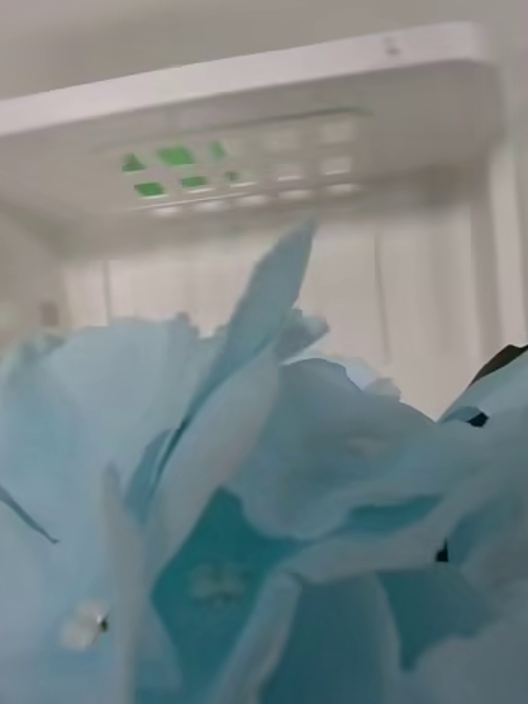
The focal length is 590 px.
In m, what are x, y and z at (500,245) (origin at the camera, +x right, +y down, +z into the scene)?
(0.119, -0.053, 0.299)

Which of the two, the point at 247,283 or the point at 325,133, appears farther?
the point at 247,283

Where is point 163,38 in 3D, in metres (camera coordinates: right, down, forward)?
(-0.060, -0.188, 0.352)

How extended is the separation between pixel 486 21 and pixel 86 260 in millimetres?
267

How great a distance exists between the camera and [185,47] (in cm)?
35.1

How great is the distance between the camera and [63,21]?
0.358 metres

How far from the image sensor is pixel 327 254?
0.339 metres

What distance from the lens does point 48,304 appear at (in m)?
0.343

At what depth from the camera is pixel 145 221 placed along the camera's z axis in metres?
0.348

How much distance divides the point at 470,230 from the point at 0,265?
252 mm

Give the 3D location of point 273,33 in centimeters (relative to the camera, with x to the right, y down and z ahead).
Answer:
(0.5, -18.6, 34.5)

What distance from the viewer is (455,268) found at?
1.087ft

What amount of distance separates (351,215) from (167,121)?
0.132 metres

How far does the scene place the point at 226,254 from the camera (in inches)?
13.62

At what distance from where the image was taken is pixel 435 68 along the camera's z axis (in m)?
0.229

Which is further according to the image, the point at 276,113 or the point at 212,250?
the point at 212,250

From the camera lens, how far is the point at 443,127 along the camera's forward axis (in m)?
0.279

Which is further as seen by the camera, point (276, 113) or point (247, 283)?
point (247, 283)

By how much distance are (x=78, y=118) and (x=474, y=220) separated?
21.2 centimetres

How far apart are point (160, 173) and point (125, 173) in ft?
0.057

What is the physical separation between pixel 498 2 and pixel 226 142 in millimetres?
188
